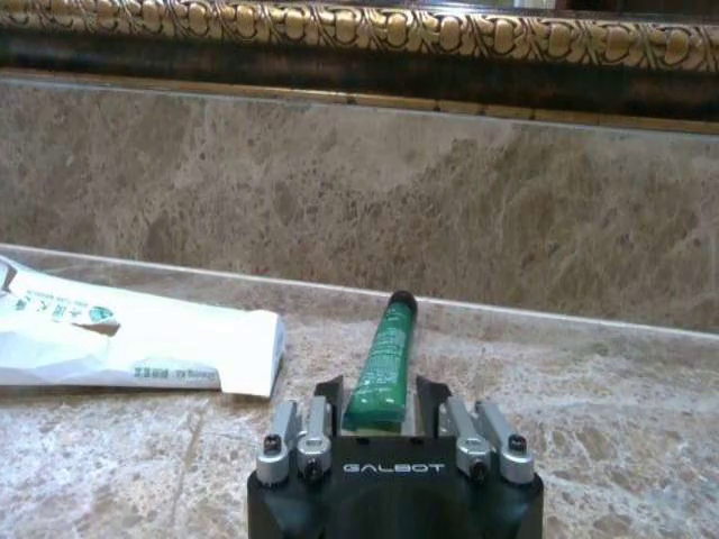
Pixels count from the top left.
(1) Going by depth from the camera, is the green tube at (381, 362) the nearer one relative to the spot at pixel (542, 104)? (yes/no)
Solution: yes
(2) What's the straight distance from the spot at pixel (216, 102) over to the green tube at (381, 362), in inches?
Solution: 8.7 inches
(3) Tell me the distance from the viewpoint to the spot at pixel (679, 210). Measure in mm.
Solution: 290 millimetres
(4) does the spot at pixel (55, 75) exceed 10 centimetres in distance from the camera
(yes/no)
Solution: yes
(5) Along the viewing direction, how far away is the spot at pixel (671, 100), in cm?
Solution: 27.0 centimetres
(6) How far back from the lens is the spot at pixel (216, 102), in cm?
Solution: 31.2 centimetres
